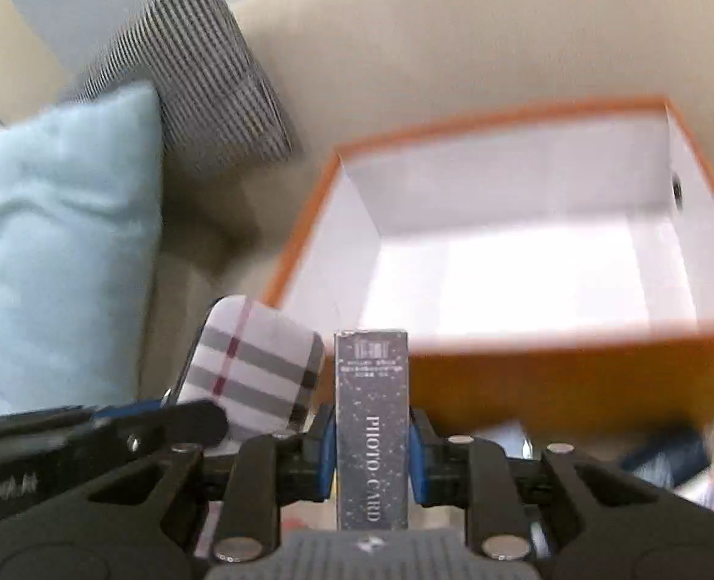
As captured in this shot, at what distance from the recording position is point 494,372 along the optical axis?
9.78 inches

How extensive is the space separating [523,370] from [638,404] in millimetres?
91

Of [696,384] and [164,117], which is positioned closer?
[696,384]

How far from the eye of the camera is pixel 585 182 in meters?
0.375

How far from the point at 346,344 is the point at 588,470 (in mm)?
70

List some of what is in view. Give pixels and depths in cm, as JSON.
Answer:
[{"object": "orange box", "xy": [563, 380], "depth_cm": 24.0}]

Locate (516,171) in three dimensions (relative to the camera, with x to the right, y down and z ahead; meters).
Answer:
(0.147, -0.112, 0.395)

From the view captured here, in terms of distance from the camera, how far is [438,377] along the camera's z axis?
10.46 inches

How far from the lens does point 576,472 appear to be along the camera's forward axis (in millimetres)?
75

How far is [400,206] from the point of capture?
17.95 inches

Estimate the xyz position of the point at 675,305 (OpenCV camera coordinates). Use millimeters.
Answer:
(262, 9, 307)

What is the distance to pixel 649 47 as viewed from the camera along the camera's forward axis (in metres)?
0.285

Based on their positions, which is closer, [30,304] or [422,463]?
[422,463]

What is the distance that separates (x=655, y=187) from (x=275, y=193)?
0.416 metres

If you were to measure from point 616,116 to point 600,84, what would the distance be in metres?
0.032

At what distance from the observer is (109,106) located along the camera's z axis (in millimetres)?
421

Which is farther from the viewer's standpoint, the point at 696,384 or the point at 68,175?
the point at 68,175

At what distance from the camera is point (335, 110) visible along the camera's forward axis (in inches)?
17.23
